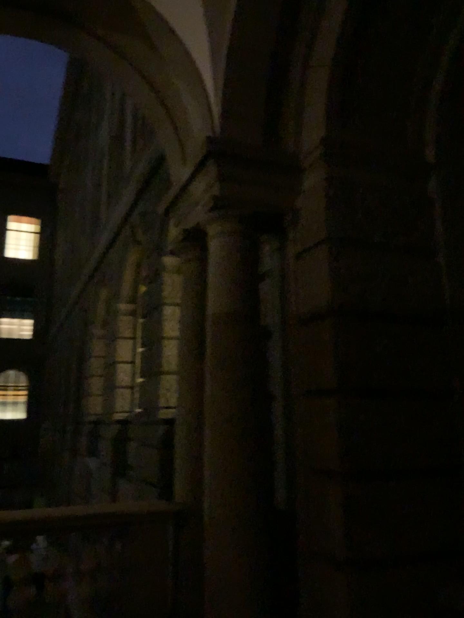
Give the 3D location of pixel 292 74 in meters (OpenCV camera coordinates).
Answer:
(0.47, -1.75, 3.97)

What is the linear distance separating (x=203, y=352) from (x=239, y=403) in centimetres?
74

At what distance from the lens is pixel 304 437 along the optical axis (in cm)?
352

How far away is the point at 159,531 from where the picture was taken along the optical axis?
3.74 metres

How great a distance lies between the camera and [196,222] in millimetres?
4176

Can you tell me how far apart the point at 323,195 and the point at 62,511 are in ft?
9.17

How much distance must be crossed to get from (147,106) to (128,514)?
3.44 m

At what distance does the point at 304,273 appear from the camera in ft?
12.1

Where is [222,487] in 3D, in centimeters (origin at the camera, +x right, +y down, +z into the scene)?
(-5, 117, 327)

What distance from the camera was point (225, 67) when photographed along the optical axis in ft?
12.3

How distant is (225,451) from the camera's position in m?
3.31

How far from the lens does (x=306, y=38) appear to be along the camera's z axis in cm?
392

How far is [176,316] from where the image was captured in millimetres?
4332

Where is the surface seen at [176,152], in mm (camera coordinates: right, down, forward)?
(-471, -1299, 4469)

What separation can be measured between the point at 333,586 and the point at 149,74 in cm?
409

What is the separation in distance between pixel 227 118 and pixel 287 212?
2.68 feet

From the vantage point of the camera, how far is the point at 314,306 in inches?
141
